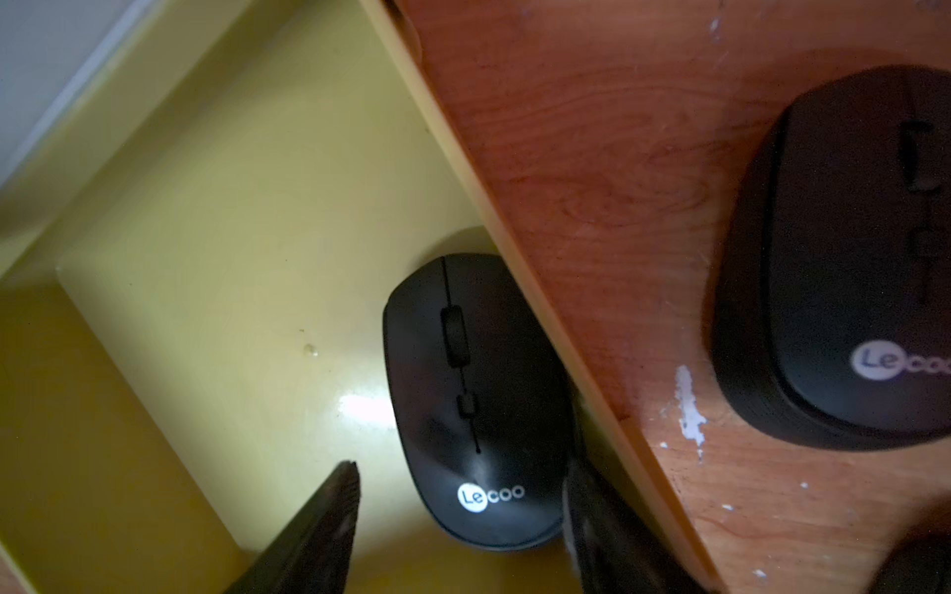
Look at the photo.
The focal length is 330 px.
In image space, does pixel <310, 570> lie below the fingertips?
Yes.
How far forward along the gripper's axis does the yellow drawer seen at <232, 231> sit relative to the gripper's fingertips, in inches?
2.8 inches more.
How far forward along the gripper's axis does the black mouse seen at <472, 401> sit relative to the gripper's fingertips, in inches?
0.5 inches more.
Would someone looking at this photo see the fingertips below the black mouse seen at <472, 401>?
Yes.
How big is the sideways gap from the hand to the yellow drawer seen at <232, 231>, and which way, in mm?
Estimate: 98 millimetres to the left.
